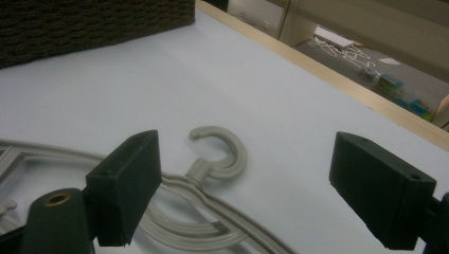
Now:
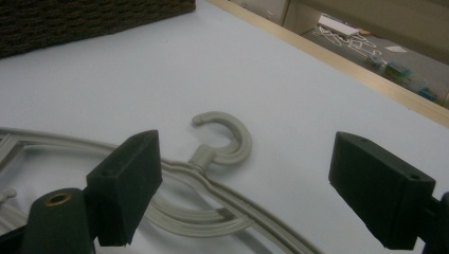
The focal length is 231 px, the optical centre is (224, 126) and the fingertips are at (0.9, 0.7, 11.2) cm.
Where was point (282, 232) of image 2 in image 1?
[274, 246]
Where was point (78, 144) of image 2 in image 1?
[78, 156]
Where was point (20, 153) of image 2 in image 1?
[21, 165]
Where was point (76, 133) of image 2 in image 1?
[76, 145]
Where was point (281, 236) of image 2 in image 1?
[273, 250]
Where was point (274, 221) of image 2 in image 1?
[267, 235]
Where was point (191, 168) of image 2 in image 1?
[188, 182]
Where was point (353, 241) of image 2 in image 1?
out of view
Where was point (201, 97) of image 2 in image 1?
[199, 111]
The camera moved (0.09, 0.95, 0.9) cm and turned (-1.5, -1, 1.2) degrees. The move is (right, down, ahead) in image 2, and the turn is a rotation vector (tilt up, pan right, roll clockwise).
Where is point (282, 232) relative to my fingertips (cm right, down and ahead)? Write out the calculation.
In image 1: (274, 246)
Lens distortion: small
Without the rotation = (274, 246) rotated by (1.5, 1, -1.2) degrees = (280, 238)
Parallax in y = 238 - 232 = 6 px, too small to triangulate
Estimated depth ≈ 18.8 cm
Right of the camera = (x - centre x) * depth / focal length = (282 - 224) * 18.8 / 231 = 4.7 cm
Down from the camera = (y - centre y) * depth / focal length = (232 - 126) * 18.8 / 231 = 8.6 cm
Offset = (right, down, depth) - fingertips = (4.7, 8.6, 18.8) - (0.9, 0.7, 11.2) = (3.8, 7.9, 7.6) cm
Between the fingers? no
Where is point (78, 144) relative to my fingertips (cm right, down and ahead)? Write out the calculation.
In image 1: (78, 156)
Lens distortion: small
Without the rotation = (78, 156) rotated by (1.5, 1, -1.2) degrees = (85, 153)
Parallax in y = 153 - 144 = 9 px, too small to triangulate
Estimated depth ≈ 22.2 cm
Right of the camera = (x - centre x) * depth / focal length = (78 - 224) * 22.2 / 231 = -14.0 cm
Down from the camera = (y - centre y) * depth / focal length = (144 - 126) * 22.2 / 231 = 1.7 cm
Offset = (right, down, depth) - fingertips = (-14.0, 1.7, 22.2) - (0.9, 0.7, 11.2) = (-14.9, 1.0, 11.0) cm
Between the fingers? no
